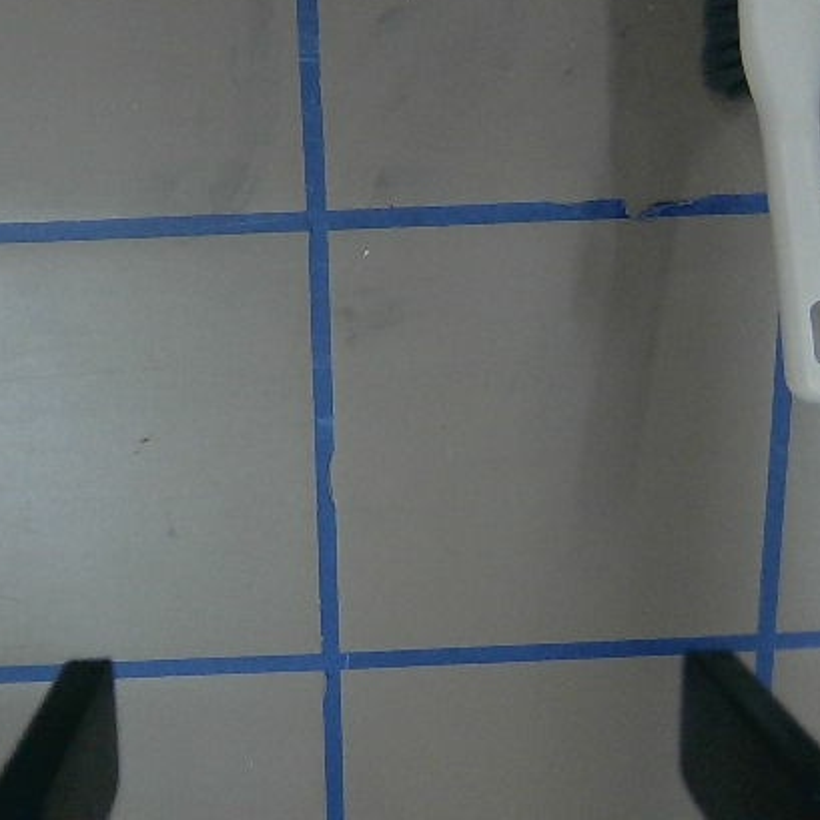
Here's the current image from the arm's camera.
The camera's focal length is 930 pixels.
How much further along its pointing direction must the tool tip go to reach the level of the beige brush near [792, 77]? -> Approx. 9.8 inches.
